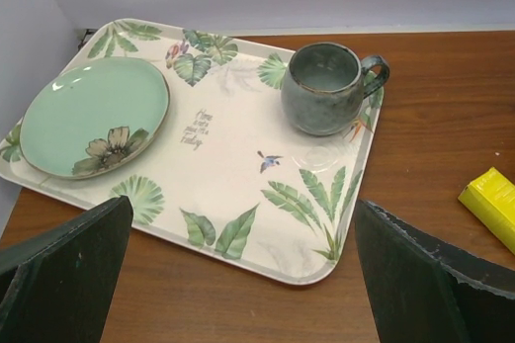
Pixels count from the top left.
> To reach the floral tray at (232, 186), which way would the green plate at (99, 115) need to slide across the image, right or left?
Right.
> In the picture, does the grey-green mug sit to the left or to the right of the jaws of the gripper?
Right.
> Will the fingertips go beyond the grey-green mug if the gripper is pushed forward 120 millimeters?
No.
